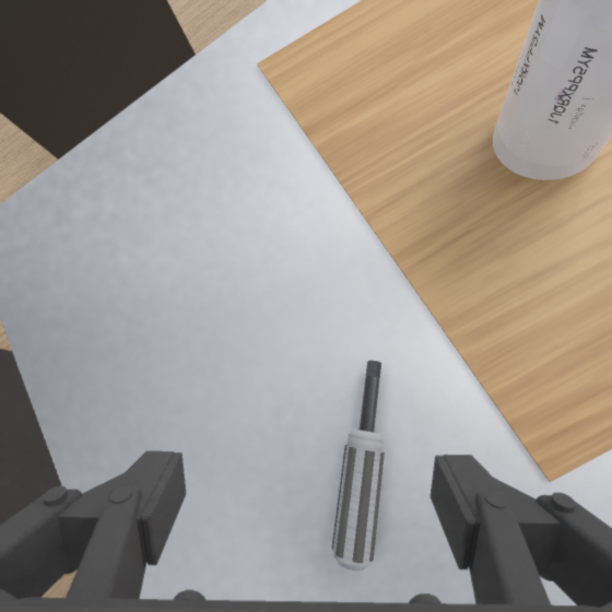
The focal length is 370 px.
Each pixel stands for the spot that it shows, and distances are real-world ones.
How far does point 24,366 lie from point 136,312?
0.10m

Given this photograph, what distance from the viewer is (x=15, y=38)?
1.10 meters

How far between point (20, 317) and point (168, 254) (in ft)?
0.47

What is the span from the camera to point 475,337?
0.768 ft

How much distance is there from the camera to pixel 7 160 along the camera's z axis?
1.73 metres

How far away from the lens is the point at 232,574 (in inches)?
8.85

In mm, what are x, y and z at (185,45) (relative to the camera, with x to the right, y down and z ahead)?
(-450, -971, 1381)

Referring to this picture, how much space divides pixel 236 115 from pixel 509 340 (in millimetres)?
294

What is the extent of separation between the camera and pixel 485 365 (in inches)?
8.96

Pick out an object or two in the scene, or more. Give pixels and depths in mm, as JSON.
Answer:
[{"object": "screwdriver", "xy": [361, 483], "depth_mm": 205}]

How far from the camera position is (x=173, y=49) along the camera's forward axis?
4.488ft

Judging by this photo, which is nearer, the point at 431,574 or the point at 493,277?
the point at 431,574

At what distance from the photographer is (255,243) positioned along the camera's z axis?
0.962ft

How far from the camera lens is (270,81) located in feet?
1.12

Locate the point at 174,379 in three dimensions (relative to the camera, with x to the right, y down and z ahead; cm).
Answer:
(-9.7, 5.4, 27.2)

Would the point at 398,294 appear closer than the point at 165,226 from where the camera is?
Yes

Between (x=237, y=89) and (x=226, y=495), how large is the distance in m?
0.34

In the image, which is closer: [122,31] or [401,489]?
[401,489]
